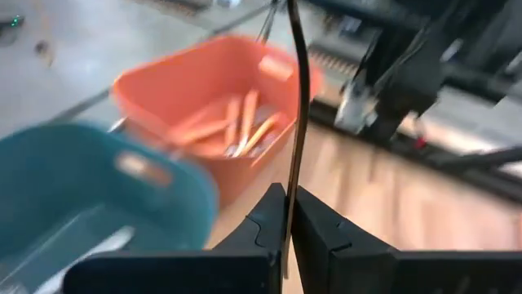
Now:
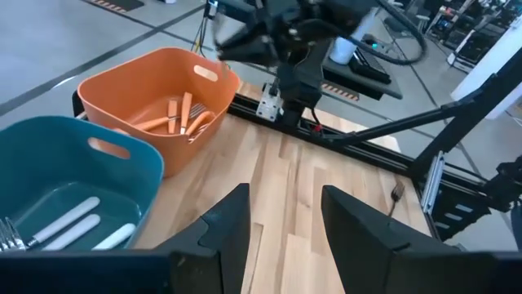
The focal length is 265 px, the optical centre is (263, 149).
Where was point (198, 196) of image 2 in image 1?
hidden
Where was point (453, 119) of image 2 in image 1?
out of view
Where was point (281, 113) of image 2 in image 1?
[371, 121]
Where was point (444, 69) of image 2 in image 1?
out of view
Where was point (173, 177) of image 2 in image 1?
[228, 205]
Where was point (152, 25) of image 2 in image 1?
[217, 24]
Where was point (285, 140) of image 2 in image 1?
[375, 156]
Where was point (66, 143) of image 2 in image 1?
[91, 159]
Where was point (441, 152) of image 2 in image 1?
out of view
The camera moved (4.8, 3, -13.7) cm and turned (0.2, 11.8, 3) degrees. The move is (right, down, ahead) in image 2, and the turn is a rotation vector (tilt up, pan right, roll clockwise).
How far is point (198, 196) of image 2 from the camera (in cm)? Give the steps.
Same point in image 1: hidden, so can't triangulate
Estimated depth ≈ 45.7 cm
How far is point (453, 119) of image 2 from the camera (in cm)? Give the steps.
Same point in image 1: out of view, so can't triangulate
Estimated depth ≈ 58.0 cm
